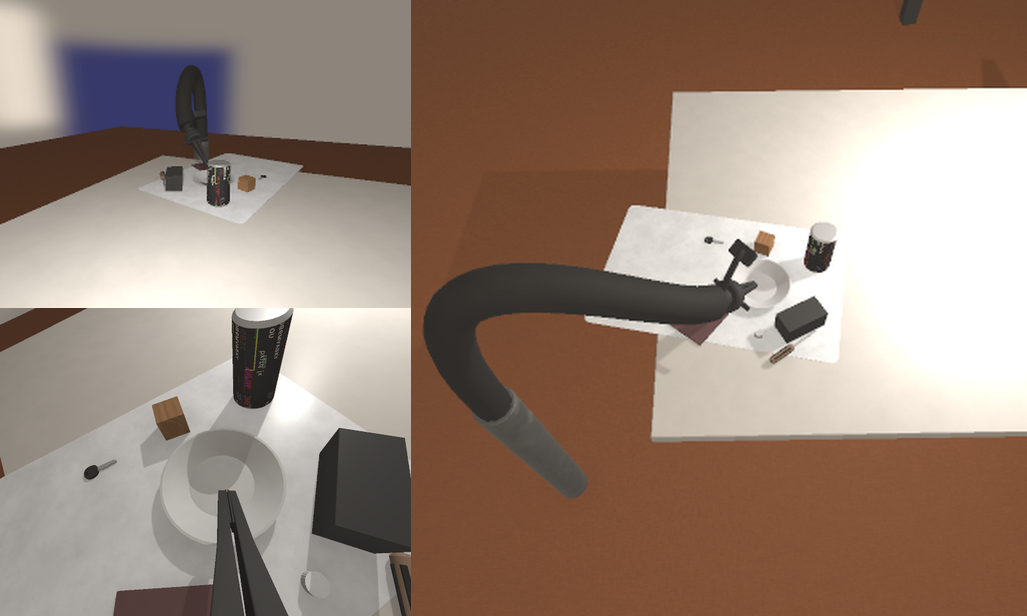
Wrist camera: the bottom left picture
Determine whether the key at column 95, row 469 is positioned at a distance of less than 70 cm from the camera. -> yes
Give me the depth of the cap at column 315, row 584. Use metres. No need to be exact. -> 0.16
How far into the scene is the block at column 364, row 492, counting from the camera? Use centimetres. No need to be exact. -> 15
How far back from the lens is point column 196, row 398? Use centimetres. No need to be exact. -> 32
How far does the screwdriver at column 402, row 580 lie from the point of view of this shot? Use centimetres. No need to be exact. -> 15
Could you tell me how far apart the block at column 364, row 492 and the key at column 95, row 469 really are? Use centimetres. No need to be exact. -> 33
